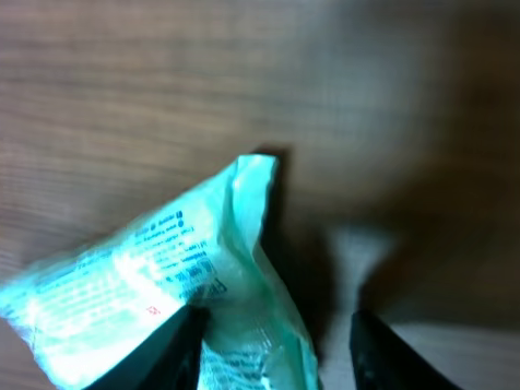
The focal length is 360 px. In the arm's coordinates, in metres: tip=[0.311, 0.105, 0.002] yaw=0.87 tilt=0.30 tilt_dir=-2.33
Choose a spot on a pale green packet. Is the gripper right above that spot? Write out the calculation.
Pale green packet: pixel (92, 298)
Going straight down, the gripper lands at: (279, 325)
Error right in the picture ≈ -0.059 m
Error up in the picture ≈ -0.003 m
Picture right, in the arm's axes = (cos(yaw), sin(yaw)) = (cos(0.87), sin(0.87)) = (0.645, 0.764)
Picture up, in the arm's axes = (-sin(yaw), cos(yaw)) = (-0.764, 0.645)
Move = error right · picture right + error up · picture up = -0.059 · (0.645, 0.764) + (-0.003) · (-0.764, 0.645) = (-0.036, -0.047) m
New position = tip + move = (0.311, 0.105) + (-0.036, -0.047) = (0.275, 0.058) m
Distance to move = √((-0.036)² + (-0.047)²) = 0.059 m
Lined up (within 0.02 m)? 0.059 ≥ 0.02, so no
